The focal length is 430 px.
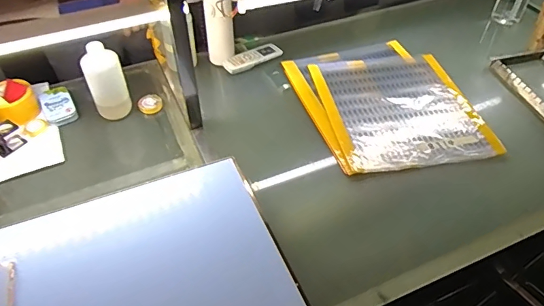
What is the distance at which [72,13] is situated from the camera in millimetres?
756

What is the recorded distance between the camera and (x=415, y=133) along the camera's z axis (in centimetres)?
97.3

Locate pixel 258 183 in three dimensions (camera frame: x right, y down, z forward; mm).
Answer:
(-37, 85, 1221)

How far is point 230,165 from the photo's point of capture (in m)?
0.888

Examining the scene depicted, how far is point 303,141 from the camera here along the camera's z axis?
1270mm

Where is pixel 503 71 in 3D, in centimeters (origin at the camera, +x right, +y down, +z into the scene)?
(59.1, -20.9, 110.5)

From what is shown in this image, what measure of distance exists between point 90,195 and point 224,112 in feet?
1.503

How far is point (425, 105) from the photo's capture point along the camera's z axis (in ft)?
3.404

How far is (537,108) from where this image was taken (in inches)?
39.39

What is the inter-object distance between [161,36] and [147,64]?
0.342ft

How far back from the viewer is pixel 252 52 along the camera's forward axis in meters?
1.140

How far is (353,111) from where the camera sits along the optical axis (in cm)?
101.4

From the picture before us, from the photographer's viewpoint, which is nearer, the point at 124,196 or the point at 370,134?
the point at 124,196

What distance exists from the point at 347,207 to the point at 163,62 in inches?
24.55

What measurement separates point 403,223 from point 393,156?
149 millimetres

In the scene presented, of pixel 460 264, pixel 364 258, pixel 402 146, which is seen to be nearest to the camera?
pixel 460 264

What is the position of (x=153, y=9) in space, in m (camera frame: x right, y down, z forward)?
(-0.217, -0.264, 0.793)

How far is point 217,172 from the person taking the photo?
893mm

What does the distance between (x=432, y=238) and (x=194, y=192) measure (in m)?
0.481

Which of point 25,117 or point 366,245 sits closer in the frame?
point 366,245

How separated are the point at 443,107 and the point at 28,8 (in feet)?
2.877

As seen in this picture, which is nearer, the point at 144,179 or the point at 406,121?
the point at 144,179

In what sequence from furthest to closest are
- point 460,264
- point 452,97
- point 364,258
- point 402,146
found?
point 452,97 > point 402,146 > point 364,258 > point 460,264
